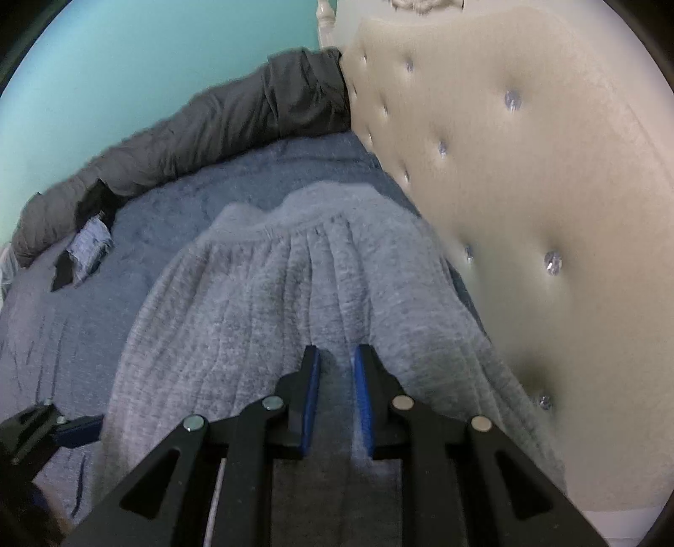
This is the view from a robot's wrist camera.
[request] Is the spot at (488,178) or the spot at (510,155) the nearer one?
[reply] spot at (510,155)
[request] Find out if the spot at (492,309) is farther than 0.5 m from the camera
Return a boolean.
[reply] False
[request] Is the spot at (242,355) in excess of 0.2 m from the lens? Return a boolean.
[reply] False
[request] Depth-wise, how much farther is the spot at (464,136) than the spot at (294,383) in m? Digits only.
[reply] 0.128
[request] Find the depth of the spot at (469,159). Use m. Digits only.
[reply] 0.225
